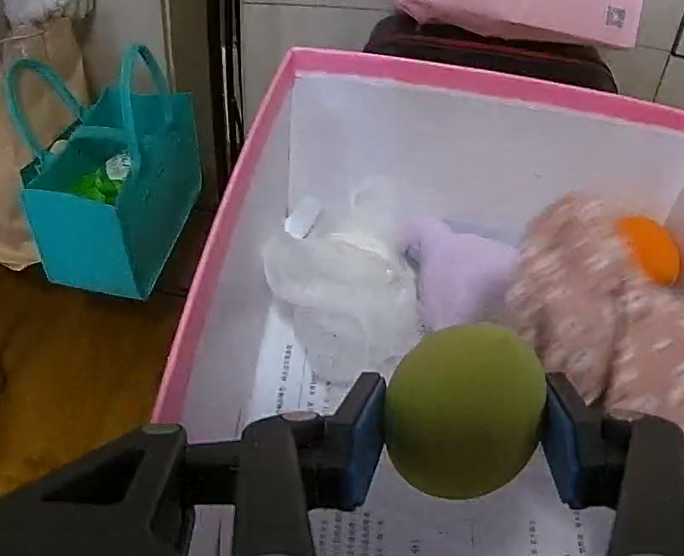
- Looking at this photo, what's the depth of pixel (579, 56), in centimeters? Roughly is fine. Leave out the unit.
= 80
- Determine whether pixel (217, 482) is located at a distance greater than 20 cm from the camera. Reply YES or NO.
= NO
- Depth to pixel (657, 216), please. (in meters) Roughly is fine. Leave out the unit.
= 0.29
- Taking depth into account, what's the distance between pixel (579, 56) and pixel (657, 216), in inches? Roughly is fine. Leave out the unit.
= 24
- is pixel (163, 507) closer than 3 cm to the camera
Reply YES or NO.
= NO
